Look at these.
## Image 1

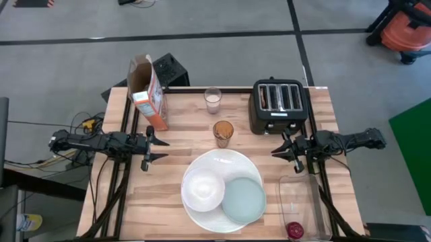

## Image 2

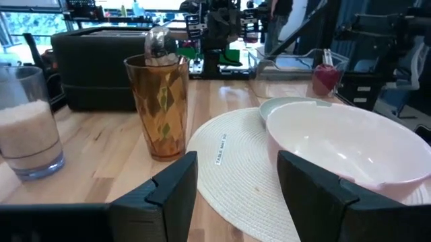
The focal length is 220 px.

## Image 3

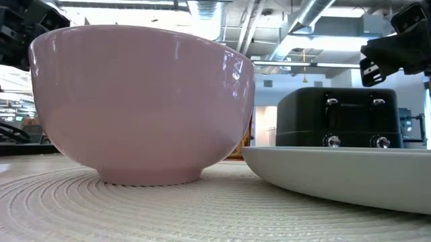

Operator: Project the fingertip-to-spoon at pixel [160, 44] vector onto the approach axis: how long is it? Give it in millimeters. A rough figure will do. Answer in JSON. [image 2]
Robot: {"answer_mm": 196}
